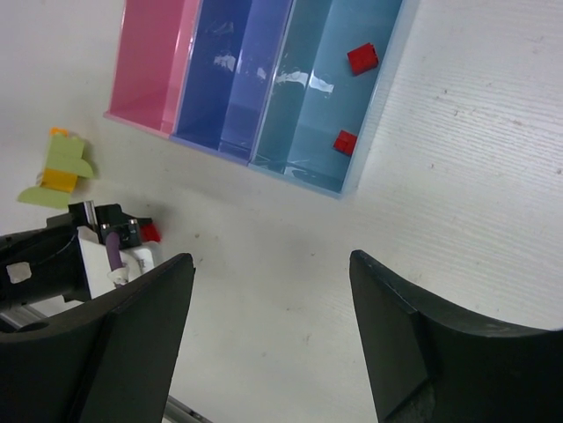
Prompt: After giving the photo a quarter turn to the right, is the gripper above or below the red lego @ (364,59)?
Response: Above.

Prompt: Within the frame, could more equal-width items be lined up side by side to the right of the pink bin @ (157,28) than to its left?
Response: Yes.

